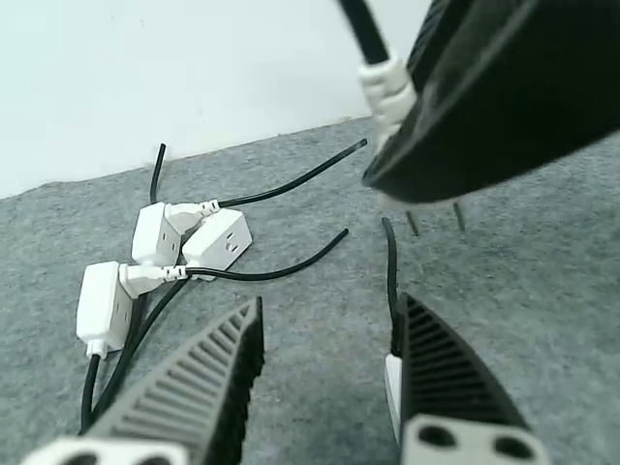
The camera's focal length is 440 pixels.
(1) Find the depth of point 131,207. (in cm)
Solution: 38.3 centimetres
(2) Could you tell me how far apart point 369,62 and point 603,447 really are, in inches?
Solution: 8.2 inches
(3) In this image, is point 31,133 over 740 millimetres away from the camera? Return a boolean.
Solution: false
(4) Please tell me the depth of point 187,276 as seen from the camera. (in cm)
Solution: 28.4 centimetres
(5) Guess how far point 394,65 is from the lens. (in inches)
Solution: 3.6 inches
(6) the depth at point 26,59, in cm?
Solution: 36.0 centimetres
